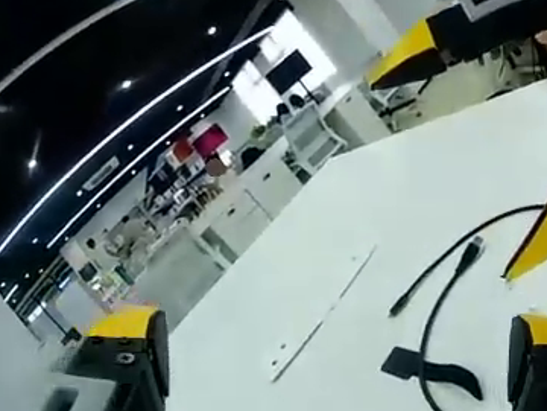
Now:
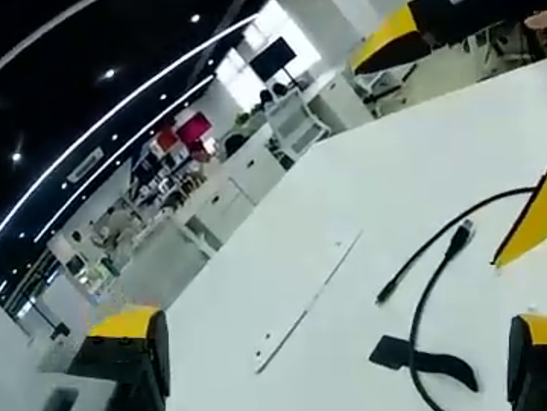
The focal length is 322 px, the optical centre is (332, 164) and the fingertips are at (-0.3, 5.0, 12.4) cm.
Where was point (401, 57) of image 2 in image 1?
[419, 73]
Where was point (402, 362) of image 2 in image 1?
[412, 373]
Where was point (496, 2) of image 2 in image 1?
[512, 20]
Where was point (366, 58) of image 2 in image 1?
[384, 74]
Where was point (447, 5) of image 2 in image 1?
[465, 22]
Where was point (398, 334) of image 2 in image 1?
[409, 345]
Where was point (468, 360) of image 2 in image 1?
[474, 370]
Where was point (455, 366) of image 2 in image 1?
[461, 375]
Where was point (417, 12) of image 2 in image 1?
[435, 29]
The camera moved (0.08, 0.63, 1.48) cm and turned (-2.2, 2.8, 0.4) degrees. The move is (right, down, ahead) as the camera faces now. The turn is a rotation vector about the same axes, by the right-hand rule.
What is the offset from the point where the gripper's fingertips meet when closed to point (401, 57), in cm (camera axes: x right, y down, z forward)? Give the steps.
In image 1: (419, 73)
Lens distortion: too large to triangulate
Depth by eye ~ 17.5 cm
Right of the camera ~ 4.0 cm
Down from the camera ~ -6.2 cm
Offset = (right, down, depth) - fingertips = (4.0, -6.2, 17.5) - (-0.3, 5.0, 12.4) = (4.3, -11.2, 5.1) cm
Between the fingers? no
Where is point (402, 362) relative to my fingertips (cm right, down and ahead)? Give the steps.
In image 1: (412, 373)
Lens distortion: too large to triangulate
Depth by eye ~ 27.5 cm
Right of the camera ~ 7.0 cm
Down from the camera ~ 20.0 cm
Offset = (right, down, depth) - fingertips = (7.0, 20.0, 27.5) - (-0.3, 5.0, 12.4) = (7.3, 15.0, 15.1) cm
Between the fingers? no
